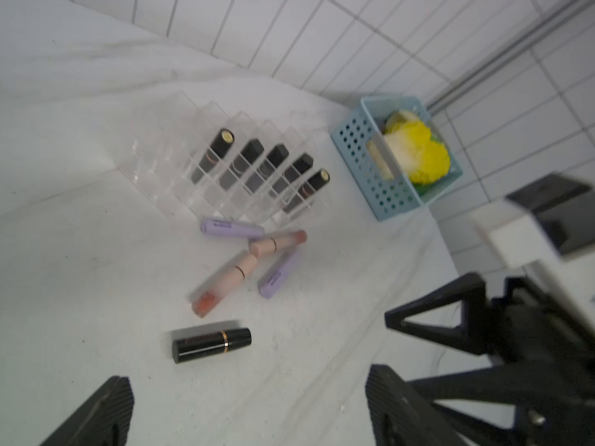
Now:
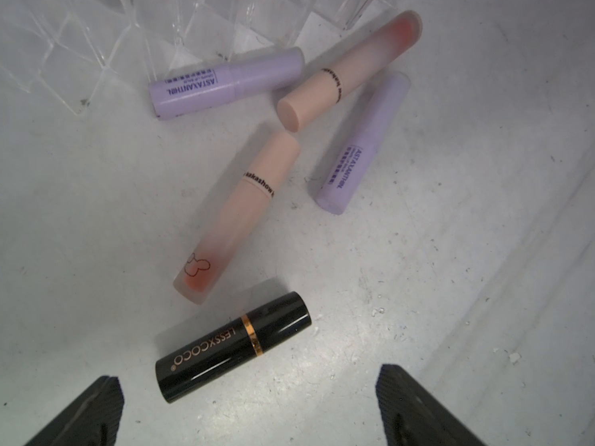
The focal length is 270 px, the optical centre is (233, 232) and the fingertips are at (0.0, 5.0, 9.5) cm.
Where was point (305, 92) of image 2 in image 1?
[263, 243]
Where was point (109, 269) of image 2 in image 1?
[162, 287]
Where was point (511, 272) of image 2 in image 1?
[341, 358]
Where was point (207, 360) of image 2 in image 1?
[202, 345]
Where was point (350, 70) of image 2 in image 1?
[280, 242]
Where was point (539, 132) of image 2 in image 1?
[352, 295]
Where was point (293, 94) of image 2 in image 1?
[258, 242]
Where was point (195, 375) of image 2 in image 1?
[195, 350]
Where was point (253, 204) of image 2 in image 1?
[235, 279]
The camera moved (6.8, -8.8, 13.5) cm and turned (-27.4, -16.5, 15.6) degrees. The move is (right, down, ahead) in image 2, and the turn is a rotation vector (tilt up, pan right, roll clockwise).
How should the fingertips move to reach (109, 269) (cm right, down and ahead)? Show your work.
Match in image 1: (162, 287)
Lens distortion: small
With the camera's turn undone = (162, 287) rotated by (27.4, 16.5, -15.6) degrees = (241, 162)
Disparity in x = 241 − 109 = 132 px
Pixels from centre = 241 − 233 = 8 px
Depth = (focal length × move right − pixels from centre × move ahead) / disparity = (270 × 6.8 − 8 × 13.5) / 132 = (1836 − 108) / 132 = 1728 / 132 = 13.1 cm
Right of the camera = (x − centre x) × depth / focal length = (109 − 233) × 13.1 / 270 = -6.0 cm
Down from the camera = (y − centre y) × depth / focal length = (269 − 232) × 13.1 / 270 = 1.8 cm
From the fingertips = (right, down, depth) − fingertips = (-6.0, 1.8, 13.1) − (0.0, 5.0, 9.5) = (-6.0, -3.2, 3.6) cm
Between the fingers? no
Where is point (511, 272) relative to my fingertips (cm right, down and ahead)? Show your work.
Match in image 1: (341, 358)
Lens distortion: small, but non-square pixels can throw off triangulation
Depth by eye ≈ 17.4 cm
Right of the camera ≈ 17.9 cm
Down from the camera ≈ 2.4 cm
From the fingertips = (right, down, depth) − fingertips = (17.9, 2.4, 17.4) − (0.0, 5.0, 9.5) = (17.9, -2.6, 7.9) cm
Between the fingers? no
